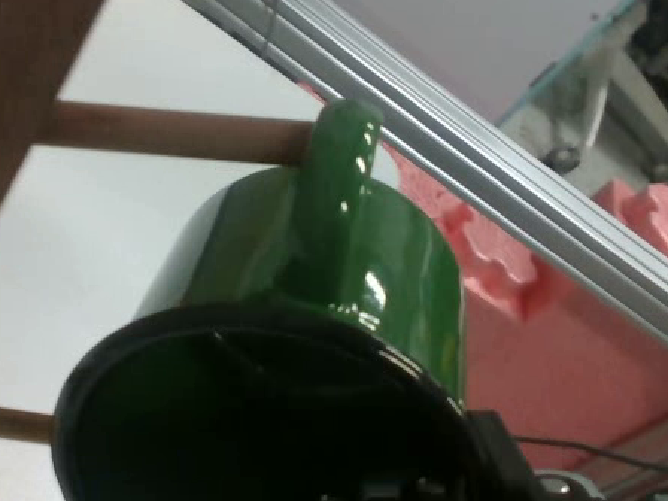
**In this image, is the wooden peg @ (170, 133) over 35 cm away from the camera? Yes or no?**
no

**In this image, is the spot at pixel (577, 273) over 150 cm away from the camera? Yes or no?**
no

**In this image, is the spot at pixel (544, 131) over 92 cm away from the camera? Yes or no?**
yes

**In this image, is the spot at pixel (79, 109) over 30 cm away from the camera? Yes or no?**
no

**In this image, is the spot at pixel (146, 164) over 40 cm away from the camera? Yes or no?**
yes

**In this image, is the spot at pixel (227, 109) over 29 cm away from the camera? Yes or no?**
yes

